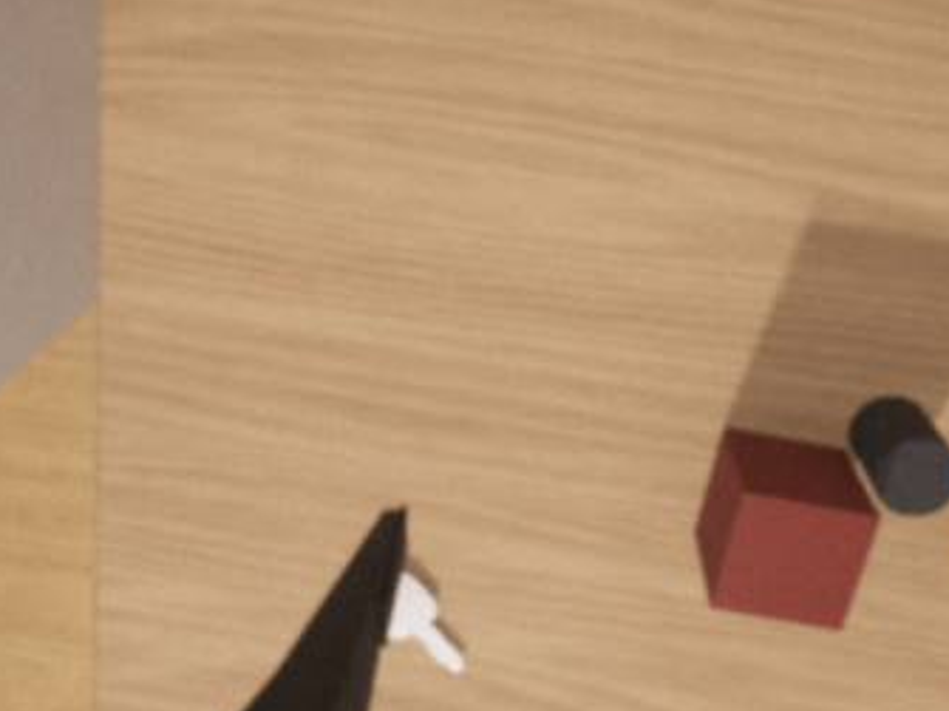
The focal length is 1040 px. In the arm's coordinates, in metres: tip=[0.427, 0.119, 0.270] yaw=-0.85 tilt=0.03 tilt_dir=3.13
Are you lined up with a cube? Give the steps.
Cube: at (783, 531)
Spot straight below the gripper: (616, 181)
Error right in the image ≈ 0.051 m
Error up in the image ≈ -0.097 m
Image right, in the arm's axes = (cos(yaw), sin(yaw)) = (cos(-0.85), sin(-0.85)) = (0.660, -0.751)
Image up, in the arm's axes = (-sin(yaw), cos(yaw)) = (0.751, 0.660)
Move = error right · image right + error up · image up = 0.051 · (0.660, -0.751) + (-0.097) · (0.751, 0.660) = (-0.039, -0.102) m
Goal = tip + move = (0.427, 0.119) + (-0.039, -0.102) = (0.388, 0.017) m
Distance to move = √((-0.039)² + (-0.102)²) = 0.109 m
Lined up (within 0.02 m)? 0.109 ≥ 0.02, so no
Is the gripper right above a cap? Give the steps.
Cap: at (905, 457)
Spot straight below the gripper: (616, 181)
Error right in the image ≈ 0.089 m
Error up in the image ≈ -0.076 m
Image right, in the arm's axes = (cos(yaw), sin(yaw)) = (cos(-0.85), sin(-0.85)) = (0.660, -0.751)
Image up, in the arm's axes = (-sin(yaw), cos(yaw)) = (0.751, 0.660)
Move = error right · image right + error up · image up = 0.089 · (0.660, -0.751) + (-0.076) · (0.751, 0.660) = (0.002, -0.117) m
Goal = tip + move = (0.427, 0.119) + (0.002, -0.117) = (0.429, 0.002) m
Distance to move = √(0.002² + (-0.117)²) = 0.117 m
Lined up (within 0.02 m)? 0.117 ≥ 0.02, so no
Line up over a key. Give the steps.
Key: at (420, 618)
Spot straight below the gripper: (616, 181)
Error right in the image ≈ -0.065 m
Error up in the image ≈ -0.161 m
Image right, in the arm's axes = (cos(yaw), sin(yaw)) = (cos(-0.85), sin(-0.85)) = (0.660, -0.751)
Image up, in the arm's axes = (-sin(yaw), cos(yaw)) = (0.751, 0.660)
Move = error right · image right + error up · image up = -0.065 · (0.660, -0.751) + (-0.161) · (0.751, 0.660) = (-0.164, -0.057) m
Goal = tip + move = (0.427, 0.119) + (-0.164, -0.057) = (0.263, 0.062) m
Distance to move = √((-0.164)² + (-0.057)²) = 0.174 m
Already lined up (within 0.02 m)? 0.174 ≥ 0.02, so no
